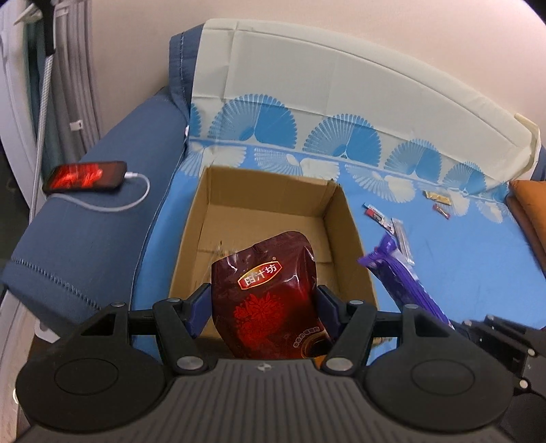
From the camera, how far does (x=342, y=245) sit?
0.462 meters

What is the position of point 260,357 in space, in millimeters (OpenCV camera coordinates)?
(-3, 77, 136)

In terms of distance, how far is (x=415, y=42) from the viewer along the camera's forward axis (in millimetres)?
625

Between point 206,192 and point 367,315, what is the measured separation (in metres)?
0.461

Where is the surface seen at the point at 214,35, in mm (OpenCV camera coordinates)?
(-146, -540, 552)

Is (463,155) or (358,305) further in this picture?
(463,155)

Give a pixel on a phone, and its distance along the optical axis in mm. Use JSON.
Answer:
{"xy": [85, 177], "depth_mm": 343}

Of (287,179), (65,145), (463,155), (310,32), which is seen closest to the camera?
(287,179)

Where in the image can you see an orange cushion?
(533, 204)

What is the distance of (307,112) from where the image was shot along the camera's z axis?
2.292 feet

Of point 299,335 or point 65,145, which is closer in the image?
point 299,335

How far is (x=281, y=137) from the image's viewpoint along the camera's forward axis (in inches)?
29.30

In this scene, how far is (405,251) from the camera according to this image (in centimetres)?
56.6

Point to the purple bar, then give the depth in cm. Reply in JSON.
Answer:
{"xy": [402, 275], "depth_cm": 17.0}

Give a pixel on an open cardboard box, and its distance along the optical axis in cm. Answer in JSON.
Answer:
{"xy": [218, 190], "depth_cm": 52.1}

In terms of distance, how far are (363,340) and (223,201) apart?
19.49 inches

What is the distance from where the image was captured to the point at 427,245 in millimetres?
597

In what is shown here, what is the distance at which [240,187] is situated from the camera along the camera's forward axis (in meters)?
0.517

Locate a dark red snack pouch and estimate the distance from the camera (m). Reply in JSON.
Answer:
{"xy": [270, 292], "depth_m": 0.136}

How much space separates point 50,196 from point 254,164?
54.8 centimetres

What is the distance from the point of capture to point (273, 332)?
5.43 inches

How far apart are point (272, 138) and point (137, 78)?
0.598 m
